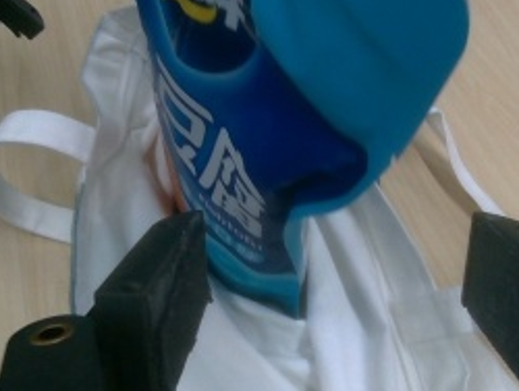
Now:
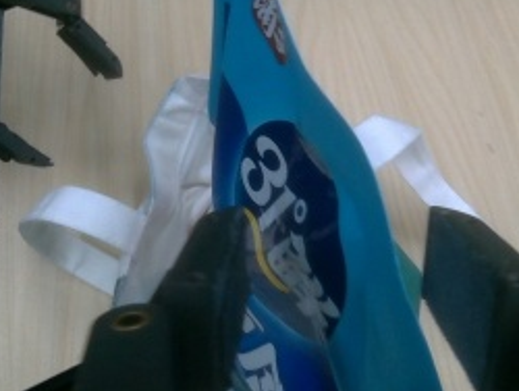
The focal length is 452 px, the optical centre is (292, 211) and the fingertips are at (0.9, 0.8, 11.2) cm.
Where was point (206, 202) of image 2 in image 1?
[154, 131]
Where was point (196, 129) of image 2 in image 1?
[131, 69]
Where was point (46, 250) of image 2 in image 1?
[3, 209]
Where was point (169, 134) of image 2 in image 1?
[105, 72]
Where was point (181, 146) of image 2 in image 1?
[120, 85]
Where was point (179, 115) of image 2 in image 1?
[111, 53]
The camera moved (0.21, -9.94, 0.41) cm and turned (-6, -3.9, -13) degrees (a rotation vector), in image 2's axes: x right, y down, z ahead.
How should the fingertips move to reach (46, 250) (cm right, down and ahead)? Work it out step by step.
Same point in image 1: (3, 209)
Lens distortion: small
Corrected for the turn = (3, 209) rotated by (6, 3.9, 13) degrees = (54, 103)
Disparity in y = 103 - 250 = -147 px
Pixels from centre = 103 - 211 = -108 px
Depth = (focal length * move down - pixels from centre * move ahead) / disparity = (452 * (-9.94) - (-108) * 0.41) / (-147) = (-4492.88 - (-44.28)) / (-147) = -4448.6 / (-147) = 30.3 cm
Right of the camera = (x - centre x) * depth / focal length = (46 - 292) * 30.3 / 452 = -16.5 cm
Down from the camera = (y - centre y) * depth / focal length = (250 - 211) * 30.3 / 452 = 2.6 cm
From the fingertips = (right, down, depth) - fingertips = (-16.5, 2.6, 30.3) - (0.9, 0.8, 11.2) = (-17.4, 1.8, 19.1) cm
Between the fingers? no
